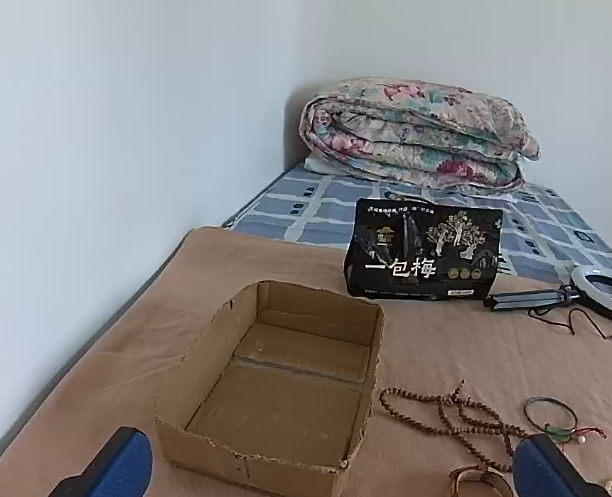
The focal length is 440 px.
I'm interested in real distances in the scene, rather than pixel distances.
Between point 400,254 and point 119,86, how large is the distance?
1.504 feet

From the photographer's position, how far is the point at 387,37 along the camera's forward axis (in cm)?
158.8

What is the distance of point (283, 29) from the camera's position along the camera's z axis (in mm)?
1119

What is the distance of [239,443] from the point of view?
37.3cm

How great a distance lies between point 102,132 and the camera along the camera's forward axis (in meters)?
0.49

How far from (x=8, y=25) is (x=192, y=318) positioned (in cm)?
42.9

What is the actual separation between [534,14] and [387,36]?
2.019 ft

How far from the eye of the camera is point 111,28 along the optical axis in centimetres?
45.4

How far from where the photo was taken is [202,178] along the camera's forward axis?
81.7 centimetres

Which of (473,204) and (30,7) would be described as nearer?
(30,7)

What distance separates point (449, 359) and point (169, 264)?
1.488 ft

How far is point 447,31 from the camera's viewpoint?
152.8cm

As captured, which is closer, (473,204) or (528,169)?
(473,204)

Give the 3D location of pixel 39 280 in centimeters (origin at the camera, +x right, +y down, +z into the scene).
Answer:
(-29.2, 2.6, 41.7)

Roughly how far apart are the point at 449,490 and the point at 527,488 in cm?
30.3

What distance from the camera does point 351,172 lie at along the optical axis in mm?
1347

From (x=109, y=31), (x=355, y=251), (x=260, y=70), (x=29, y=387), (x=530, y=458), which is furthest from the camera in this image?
(x=260, y=70)

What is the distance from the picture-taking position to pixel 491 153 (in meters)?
1.25

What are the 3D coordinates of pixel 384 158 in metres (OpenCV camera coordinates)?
(0.235, -0.278, 1.311)

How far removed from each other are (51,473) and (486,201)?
1291mm

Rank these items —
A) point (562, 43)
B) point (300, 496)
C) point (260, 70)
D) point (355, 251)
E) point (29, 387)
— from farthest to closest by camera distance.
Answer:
point (562, 43)
point (260, 70)
point (355, 251)
point (29, 387)
point (300, 496)

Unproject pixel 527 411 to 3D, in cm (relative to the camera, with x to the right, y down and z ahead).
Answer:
(25.4, 18.1, 43.2)

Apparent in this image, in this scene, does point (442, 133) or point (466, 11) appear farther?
point (466, 11)
